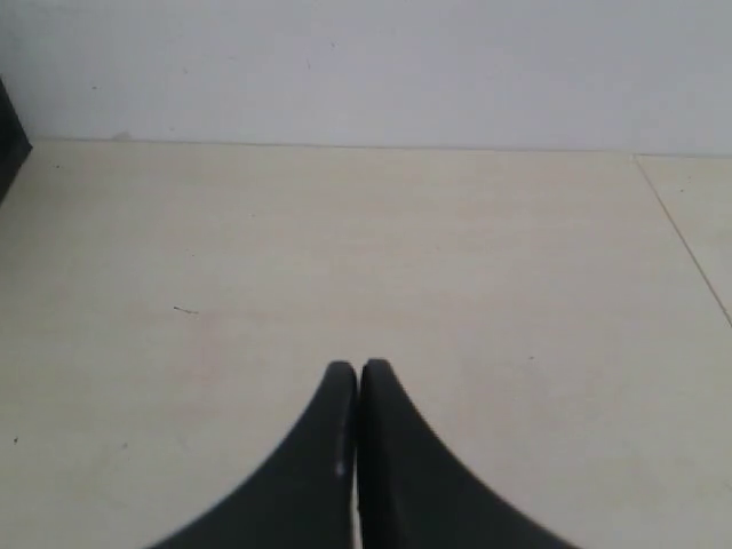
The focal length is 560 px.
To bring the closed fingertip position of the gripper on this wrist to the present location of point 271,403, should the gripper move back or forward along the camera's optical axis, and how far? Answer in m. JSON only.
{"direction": "forward", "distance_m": 0.307}

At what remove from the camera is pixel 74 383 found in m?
0.431

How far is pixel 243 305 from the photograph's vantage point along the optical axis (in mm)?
489

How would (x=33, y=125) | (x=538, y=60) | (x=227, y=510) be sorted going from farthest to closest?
(x=33, y=125)
(x=538, y=60)
(x=227, y=510)

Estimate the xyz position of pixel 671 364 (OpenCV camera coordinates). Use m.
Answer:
(0.254, 0.094, 0.469)

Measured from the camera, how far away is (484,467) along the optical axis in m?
0.402

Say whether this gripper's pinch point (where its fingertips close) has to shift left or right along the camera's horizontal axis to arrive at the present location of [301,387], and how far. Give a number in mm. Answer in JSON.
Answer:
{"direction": "left", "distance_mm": 48}

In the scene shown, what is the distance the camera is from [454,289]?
0.512 meters

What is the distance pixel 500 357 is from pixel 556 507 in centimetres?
11.8

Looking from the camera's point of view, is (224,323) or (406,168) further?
(406,168)

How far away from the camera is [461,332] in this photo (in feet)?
1.577

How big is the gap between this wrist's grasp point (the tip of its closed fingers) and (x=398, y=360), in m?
0.344

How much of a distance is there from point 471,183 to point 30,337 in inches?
17.39

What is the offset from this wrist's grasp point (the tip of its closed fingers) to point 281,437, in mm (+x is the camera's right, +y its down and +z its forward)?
(-59, 103, 289)

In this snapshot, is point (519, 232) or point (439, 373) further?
point (519, 232)

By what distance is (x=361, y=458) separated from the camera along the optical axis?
0.098 meters

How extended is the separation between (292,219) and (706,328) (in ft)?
1.279

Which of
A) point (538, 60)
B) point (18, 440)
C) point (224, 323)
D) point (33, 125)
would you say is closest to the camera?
point (18, 440)

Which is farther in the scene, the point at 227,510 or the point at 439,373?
the point at 439,373

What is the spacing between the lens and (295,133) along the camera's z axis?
635 millimetres

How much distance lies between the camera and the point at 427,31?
54.8 cm

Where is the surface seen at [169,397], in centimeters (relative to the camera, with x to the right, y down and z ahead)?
(-14.6, 11.0, 42.7)

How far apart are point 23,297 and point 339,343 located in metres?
0.272

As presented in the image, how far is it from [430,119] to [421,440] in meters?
0.568

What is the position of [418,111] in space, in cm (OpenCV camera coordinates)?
(5.9, -15.2, 61.4)

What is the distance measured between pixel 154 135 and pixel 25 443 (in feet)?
1.166

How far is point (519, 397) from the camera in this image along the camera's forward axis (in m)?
0.441
